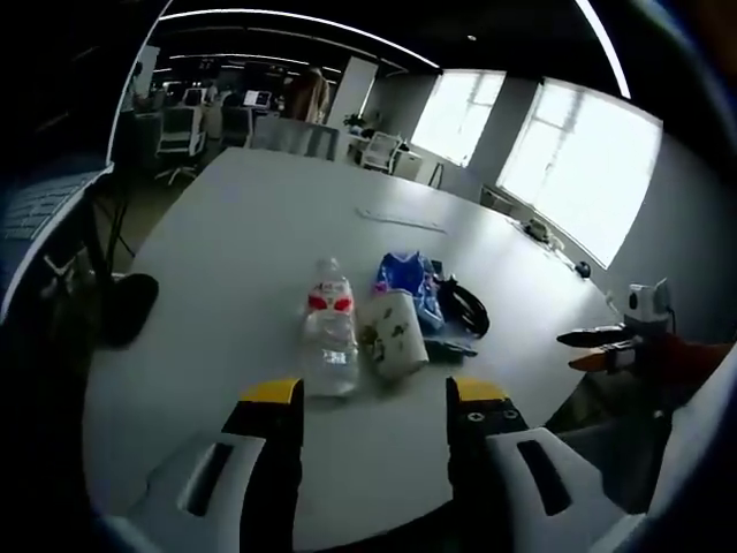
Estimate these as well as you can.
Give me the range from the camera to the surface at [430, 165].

363.7 centimeters

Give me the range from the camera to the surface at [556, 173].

197.4 centimeters

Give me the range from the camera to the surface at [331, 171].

86.3 centimeters

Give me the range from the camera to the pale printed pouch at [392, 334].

23.1 centimeters

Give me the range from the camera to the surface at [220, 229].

35.0 centimeters

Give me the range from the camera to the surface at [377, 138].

297.0 centimeters

